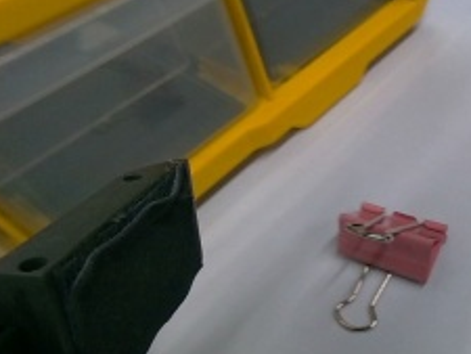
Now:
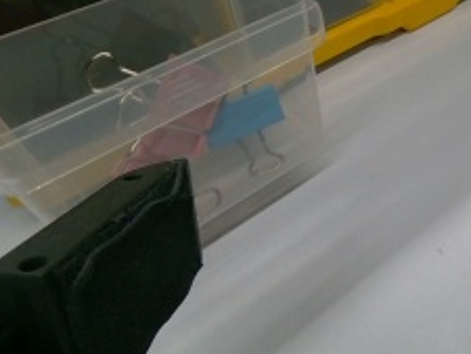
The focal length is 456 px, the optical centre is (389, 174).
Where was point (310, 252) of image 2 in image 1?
out of view
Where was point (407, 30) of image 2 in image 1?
[301, 127]
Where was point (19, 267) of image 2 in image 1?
on the gripper
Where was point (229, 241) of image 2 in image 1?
out of view
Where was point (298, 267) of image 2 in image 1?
out of view
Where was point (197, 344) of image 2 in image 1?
out of view
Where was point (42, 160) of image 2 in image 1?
out of view
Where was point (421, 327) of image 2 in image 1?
out of view
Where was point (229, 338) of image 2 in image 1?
out of view
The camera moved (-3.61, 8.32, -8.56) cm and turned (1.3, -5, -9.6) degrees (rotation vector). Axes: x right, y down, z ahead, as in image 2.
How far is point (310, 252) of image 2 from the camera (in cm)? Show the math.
In image 1: out of view, so can't triangulate
Estimated depth: about 21.6 cm
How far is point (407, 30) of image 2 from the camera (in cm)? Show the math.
In image 1: (301, 127)
Lens distortion: small
With the camera's turn undone = (301, 127) rotated by (-1.3, 5, 9.6) degrees = (350, 127)
Disparity in y = 127 - 30 = 97 px
Pixels from centre = 127 - 174 = -47 px
Depth = (focal length * move down - pixels from centre * move ahead) / disparity = (456 * 8.32 - (-47) * (-8.56)) / 97 = (3793.92 - 402.32) / 97 = 3391.6 / 97 = 35.0 cm
